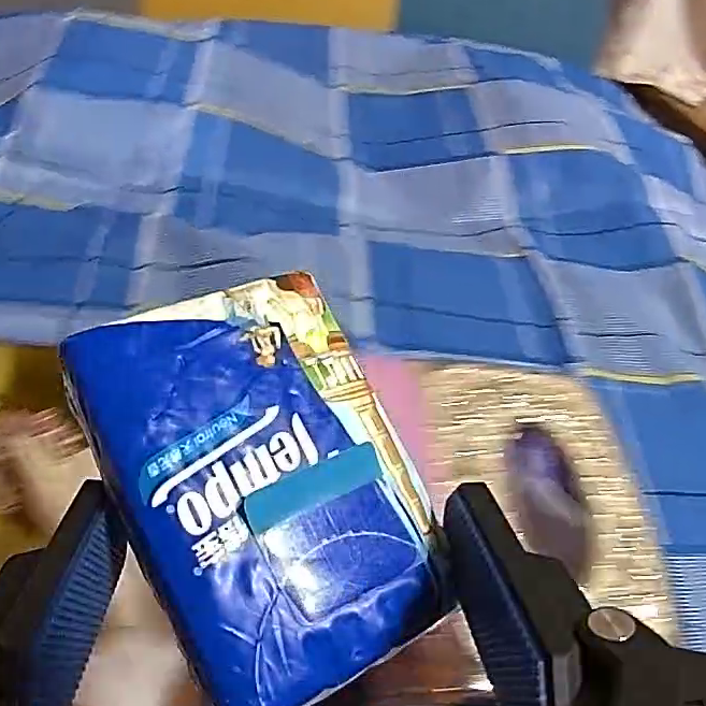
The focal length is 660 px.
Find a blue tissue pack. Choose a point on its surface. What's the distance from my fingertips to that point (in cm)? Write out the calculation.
Where the fingertips would meet: pixel (281, 488), depth ≈ 13.1 cm
Blue tissue pack: pixel (271, 498), depth ≈ 10.4 cm
Forward = object depth − fingertip depth = 10.4 − 13.1 = -2.7 cm
Right of the fingertips ≈ -0.2 cm
Down from the fingertips ≈ -0.6 cm
Distance = √(forward² + right² + down²) = √((-2.7)² + (-0.2)² + (-0.6)²) = 2.8 cm
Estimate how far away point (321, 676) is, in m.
0.093
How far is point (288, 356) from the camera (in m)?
0.117
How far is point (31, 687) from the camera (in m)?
0.068
